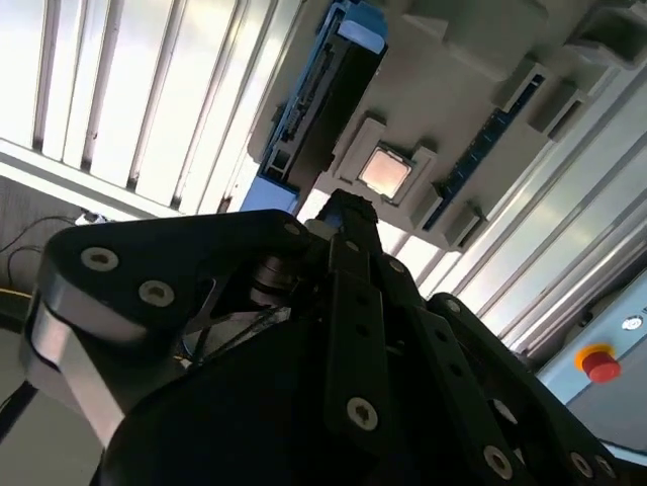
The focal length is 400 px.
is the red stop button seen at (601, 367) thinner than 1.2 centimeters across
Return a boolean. False
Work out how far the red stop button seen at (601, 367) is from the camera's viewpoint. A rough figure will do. Approx. 37 centimeters
